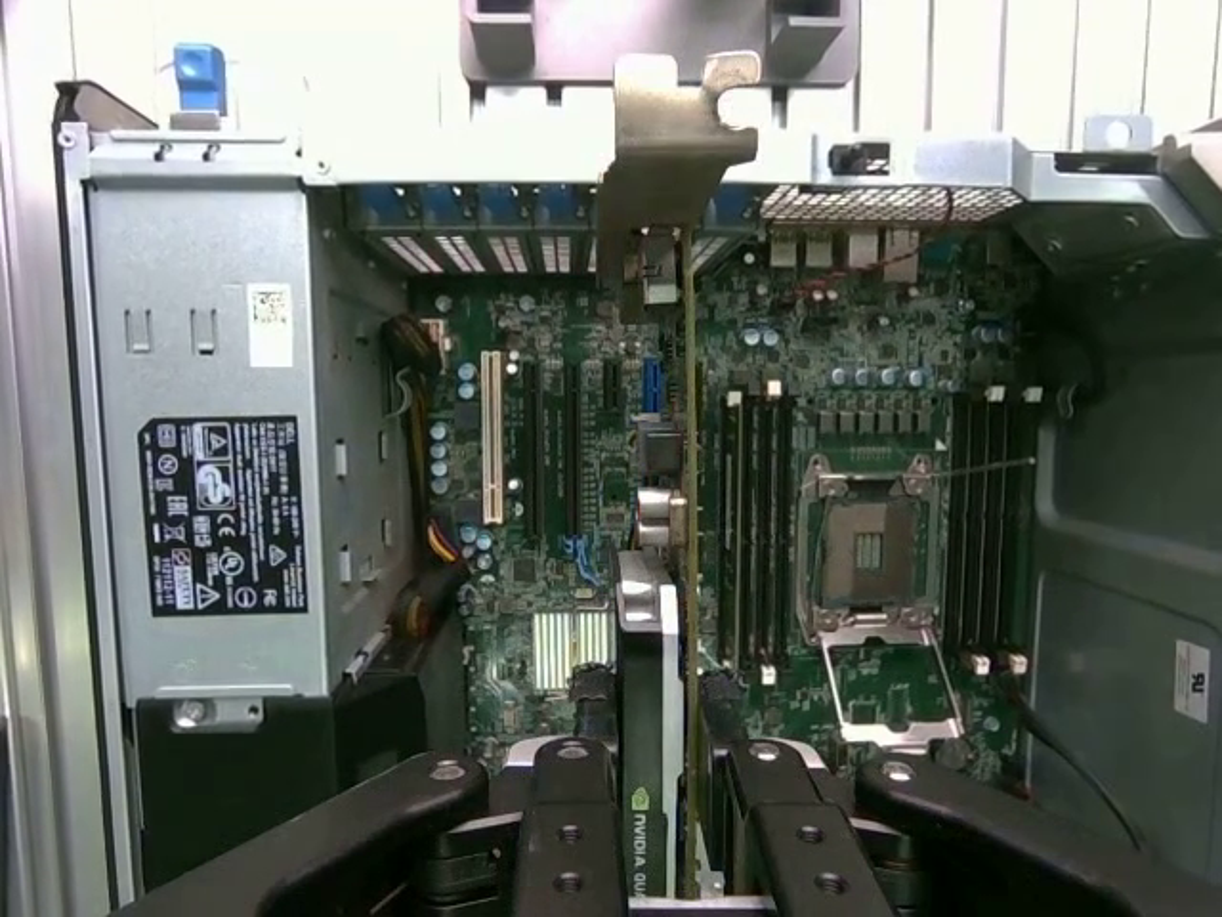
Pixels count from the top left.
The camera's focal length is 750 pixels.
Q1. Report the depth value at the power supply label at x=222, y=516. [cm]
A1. 23.9cm

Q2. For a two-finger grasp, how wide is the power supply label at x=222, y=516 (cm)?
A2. 5.0cm

